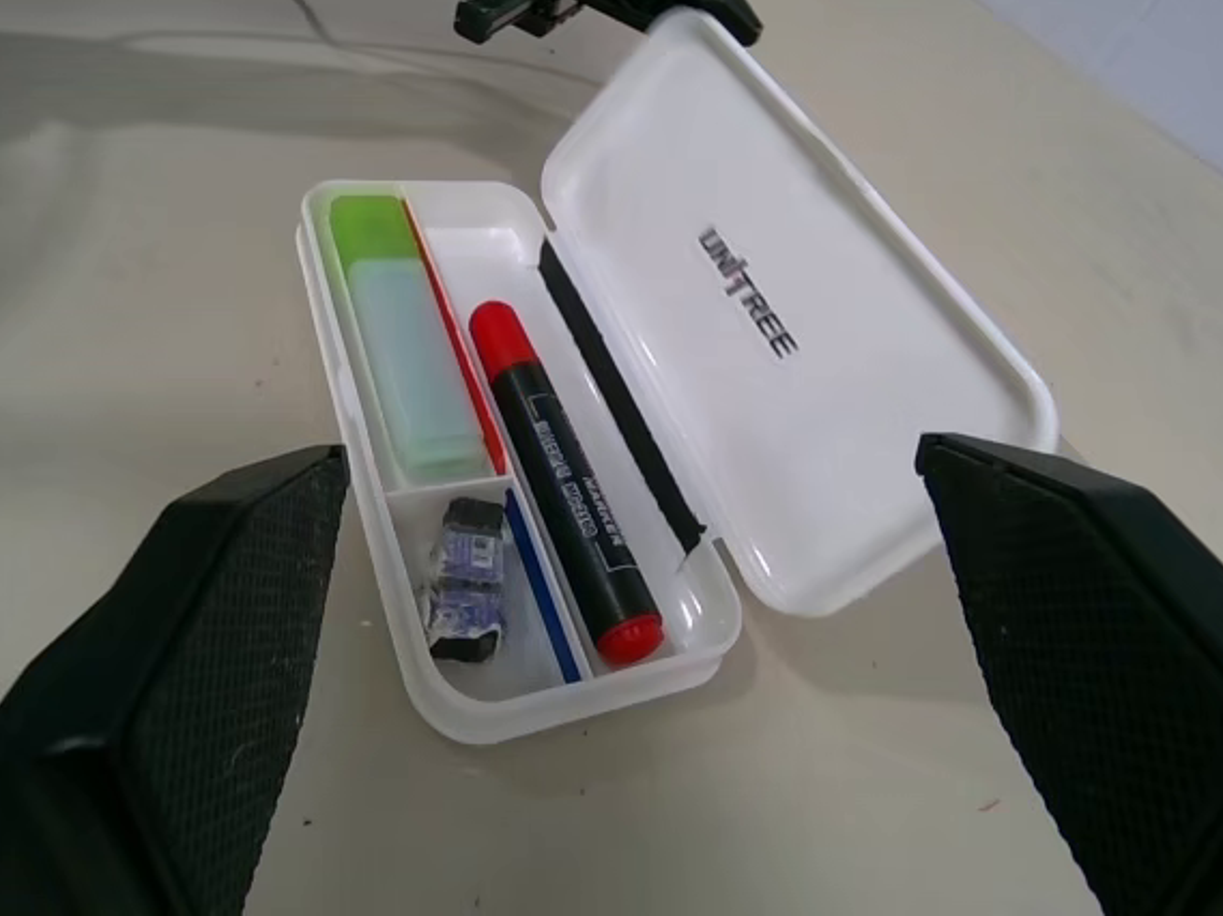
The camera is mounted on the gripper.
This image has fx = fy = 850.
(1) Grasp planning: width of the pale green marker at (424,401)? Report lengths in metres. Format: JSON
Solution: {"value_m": 0.026}
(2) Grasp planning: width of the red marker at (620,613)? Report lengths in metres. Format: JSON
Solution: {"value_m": 0.017}
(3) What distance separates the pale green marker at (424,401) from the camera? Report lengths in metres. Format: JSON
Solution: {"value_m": 0.250}
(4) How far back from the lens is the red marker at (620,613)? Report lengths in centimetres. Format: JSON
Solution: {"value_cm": 21.8}
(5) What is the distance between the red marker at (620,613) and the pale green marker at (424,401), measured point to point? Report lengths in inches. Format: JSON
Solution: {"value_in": 3.3}
